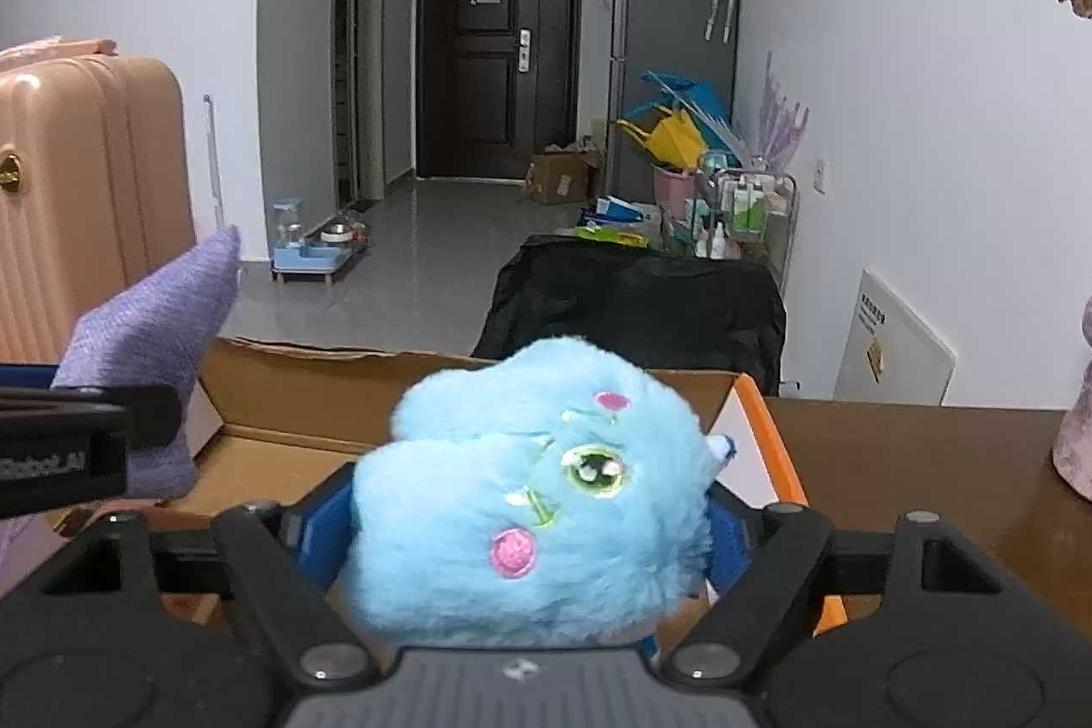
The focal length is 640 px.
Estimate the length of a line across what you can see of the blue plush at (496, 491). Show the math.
Actual size ≈ 6.7 cm
Edge pixels: (353, 487), (706, 497)
Size in pixels = √((706 - 353)² + (497 - 487)²) = 353 px
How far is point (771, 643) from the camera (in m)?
0.06
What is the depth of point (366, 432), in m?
0.35
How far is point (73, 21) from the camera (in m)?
2.19
